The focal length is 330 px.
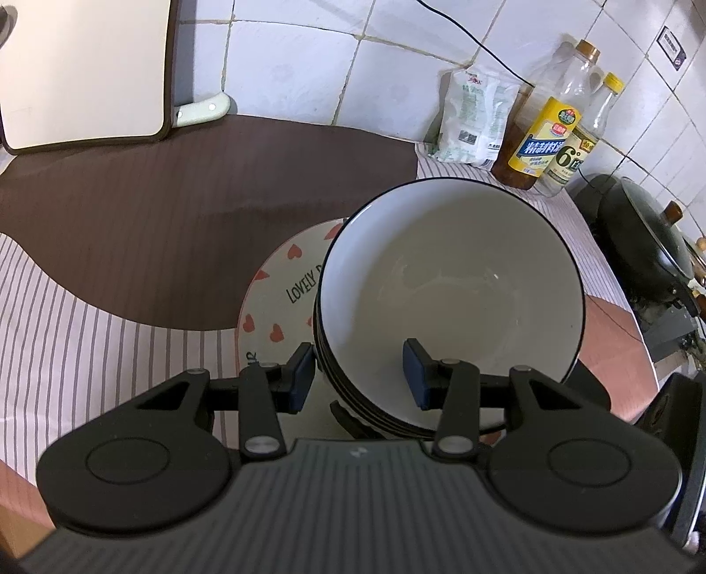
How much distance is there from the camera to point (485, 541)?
0.035 metres

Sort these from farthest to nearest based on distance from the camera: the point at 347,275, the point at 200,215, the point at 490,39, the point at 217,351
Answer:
the point at 490,39
the point at 200,215
the point at 217,351
the point at 347,275

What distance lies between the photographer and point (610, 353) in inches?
12.63

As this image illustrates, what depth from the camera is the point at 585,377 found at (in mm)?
160

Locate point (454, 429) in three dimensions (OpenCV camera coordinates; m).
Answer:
(0.021, 0.034, 0.064)

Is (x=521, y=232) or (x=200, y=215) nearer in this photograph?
(x=521, y=232)

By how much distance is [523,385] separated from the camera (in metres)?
0.080

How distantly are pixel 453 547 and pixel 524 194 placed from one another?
51.2 centimetres

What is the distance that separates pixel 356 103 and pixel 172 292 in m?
0.319

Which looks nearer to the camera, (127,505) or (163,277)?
(127,505)

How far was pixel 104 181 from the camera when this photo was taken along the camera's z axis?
24.9cm

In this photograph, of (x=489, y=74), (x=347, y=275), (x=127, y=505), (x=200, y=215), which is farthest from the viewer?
(x=489, y=74)

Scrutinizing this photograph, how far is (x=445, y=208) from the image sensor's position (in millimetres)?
156

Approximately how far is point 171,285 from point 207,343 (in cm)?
5.5

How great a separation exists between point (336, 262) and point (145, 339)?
155 millimetres

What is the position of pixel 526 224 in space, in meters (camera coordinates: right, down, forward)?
(0.083, -0.023, 0.145)

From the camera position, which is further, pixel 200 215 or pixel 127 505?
pixel 200 215

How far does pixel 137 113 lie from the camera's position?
0.269 meters

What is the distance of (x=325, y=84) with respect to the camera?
1.179ft

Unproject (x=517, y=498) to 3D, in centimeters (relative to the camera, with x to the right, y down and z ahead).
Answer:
(2.8, 4.0, 4.3)

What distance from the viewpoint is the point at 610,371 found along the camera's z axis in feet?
0.994

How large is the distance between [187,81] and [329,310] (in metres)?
0.358

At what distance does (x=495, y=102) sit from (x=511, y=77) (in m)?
0.049
